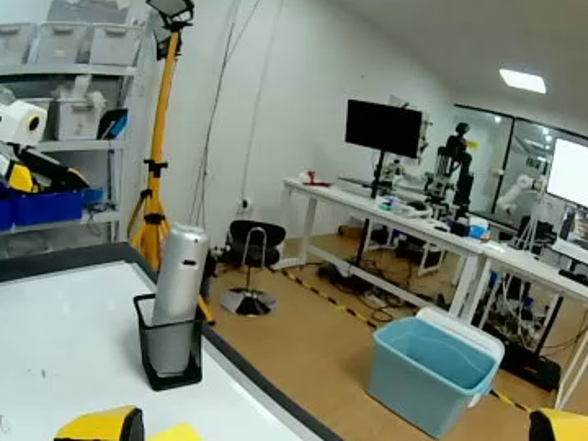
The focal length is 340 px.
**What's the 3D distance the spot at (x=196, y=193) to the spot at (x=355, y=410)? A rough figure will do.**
210 centimeters.

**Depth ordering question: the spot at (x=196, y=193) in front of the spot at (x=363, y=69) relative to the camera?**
Yes.

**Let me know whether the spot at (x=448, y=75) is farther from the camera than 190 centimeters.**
Yes.

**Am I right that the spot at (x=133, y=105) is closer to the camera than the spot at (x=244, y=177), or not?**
Yes.

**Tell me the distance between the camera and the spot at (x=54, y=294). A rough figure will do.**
52 centimeters.

